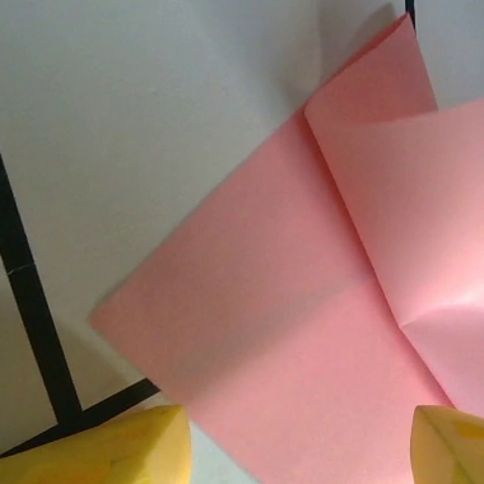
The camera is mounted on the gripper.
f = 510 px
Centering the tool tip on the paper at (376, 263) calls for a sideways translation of 1.9 cm right.
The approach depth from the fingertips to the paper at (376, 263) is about 3.9 cm.
